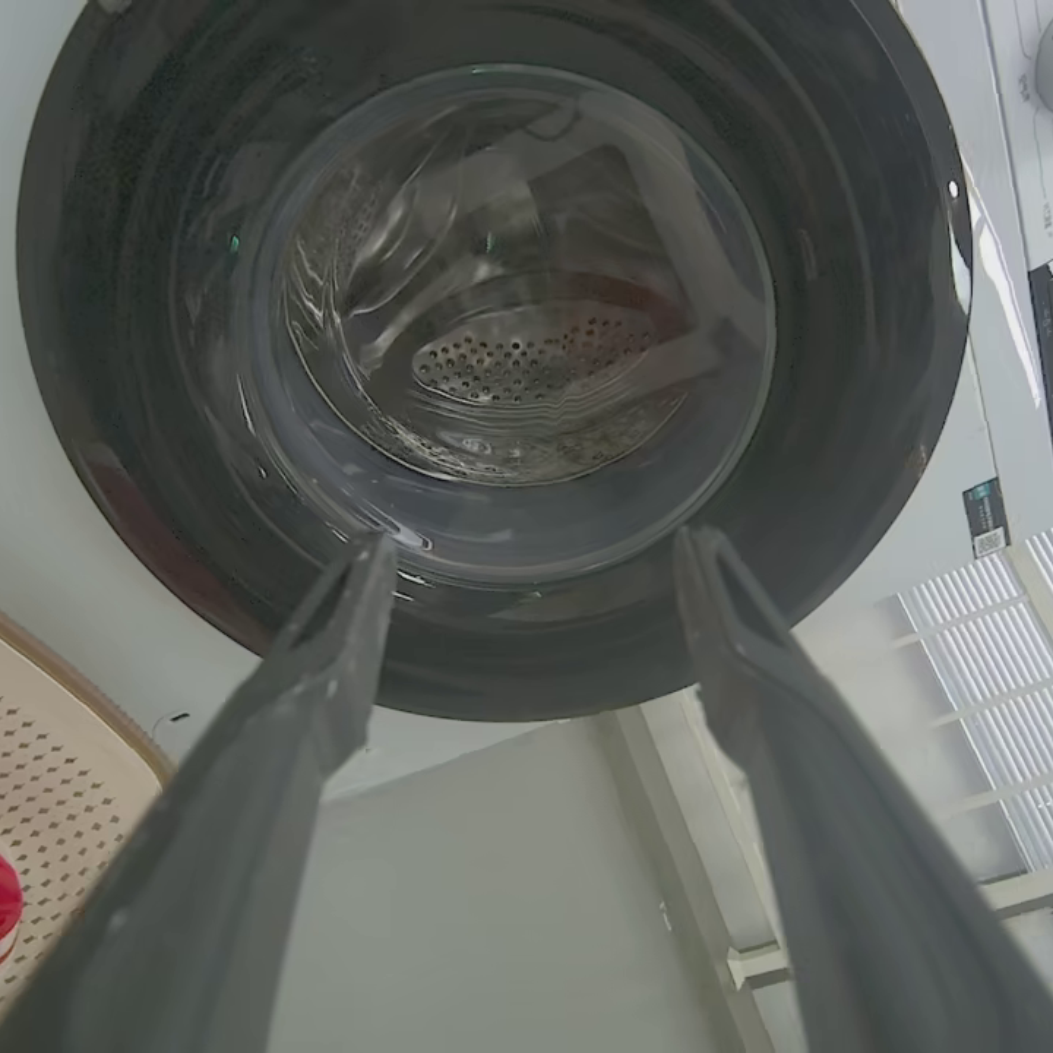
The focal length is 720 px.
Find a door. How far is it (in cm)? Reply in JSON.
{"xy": [116, 291], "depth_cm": 36.8}
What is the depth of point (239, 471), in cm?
43.0
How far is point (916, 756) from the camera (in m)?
1.777
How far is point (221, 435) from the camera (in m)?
0.422
